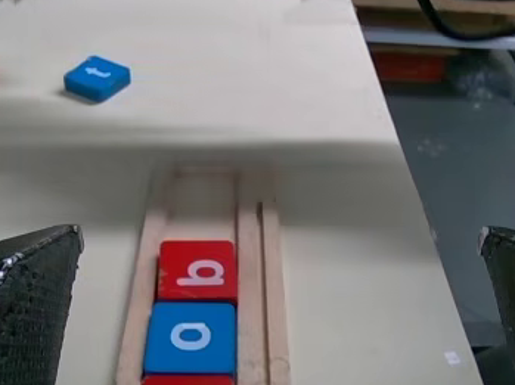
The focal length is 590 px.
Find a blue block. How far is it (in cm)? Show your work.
Position in the image: (191, 335)
Edges: (148, 338), (235, 338)
Size in pixels = 235 - 148 = 87 px
Actual size ≈ 3.1 cm
Depth = focal length * actual size / size in pixels = 590 * 3.1 / 87 = 21.0 cm
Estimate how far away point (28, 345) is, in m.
0.078
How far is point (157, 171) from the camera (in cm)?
29.8
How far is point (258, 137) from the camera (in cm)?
32.6
